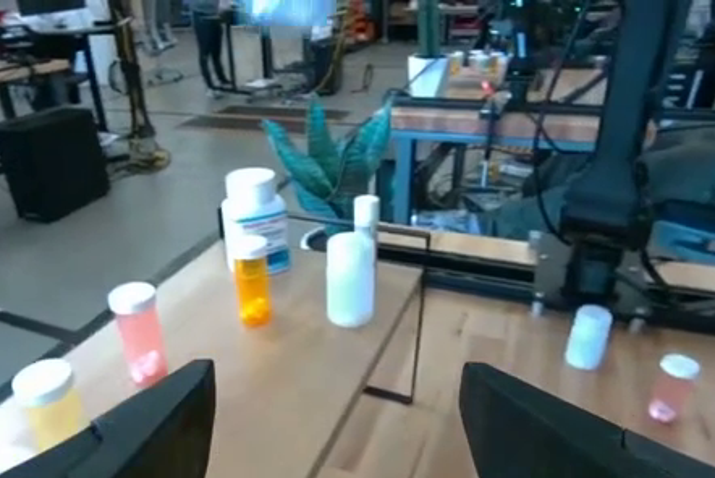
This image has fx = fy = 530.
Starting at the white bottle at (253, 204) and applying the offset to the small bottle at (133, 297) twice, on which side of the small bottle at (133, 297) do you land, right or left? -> left
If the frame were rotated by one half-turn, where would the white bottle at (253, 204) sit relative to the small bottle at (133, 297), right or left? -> left
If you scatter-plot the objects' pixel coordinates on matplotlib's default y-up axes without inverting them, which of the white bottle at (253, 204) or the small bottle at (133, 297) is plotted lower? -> the white bottle
